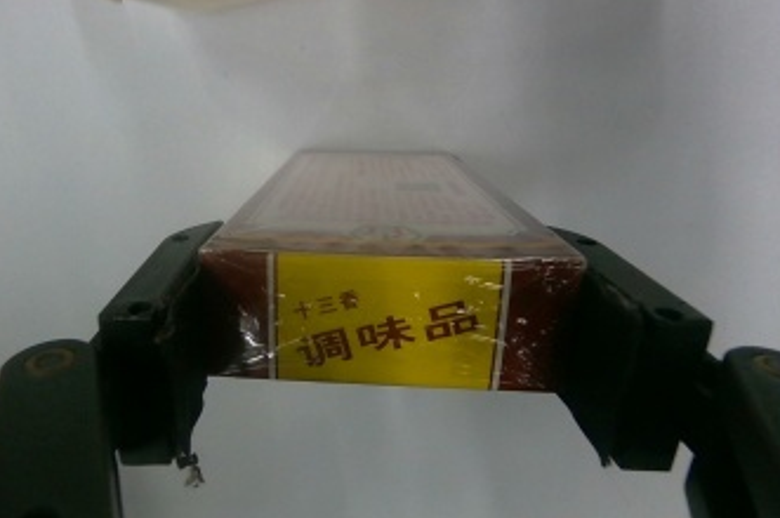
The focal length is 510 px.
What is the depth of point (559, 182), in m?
0.192
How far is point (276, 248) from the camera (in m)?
0.072
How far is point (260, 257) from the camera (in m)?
0.071
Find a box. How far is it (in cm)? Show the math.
Location: (390, 279)
Endpoints: (201, 259), (580, 276)
Span in pixels = sqrt((580 - 201)**2 + (276 - 259)**2) = 379 px
True span ~ 5.5 cm
Depth = focal length * true span / span in pixels = 510 * 5.5 / 379 = 7.4 cm
